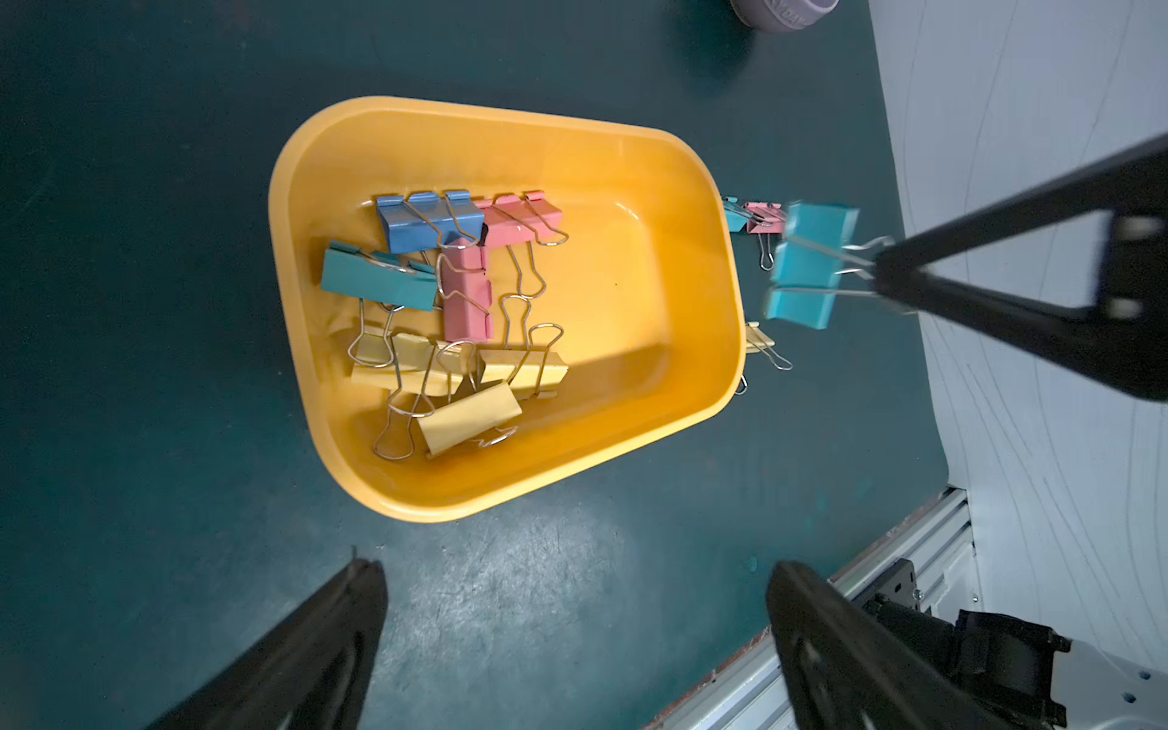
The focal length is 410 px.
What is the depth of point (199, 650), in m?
0.17
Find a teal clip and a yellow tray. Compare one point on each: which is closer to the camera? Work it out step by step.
Teal clip: pixel (367, 275), depth ≈ 19.0 cm
Yellow tray: pixel (642, 300), depth ≈ 29.9 cm
Compare the depths: 19.0 < 29.9
Answer: teal clip
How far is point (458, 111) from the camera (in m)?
0.17
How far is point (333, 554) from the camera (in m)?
0.20
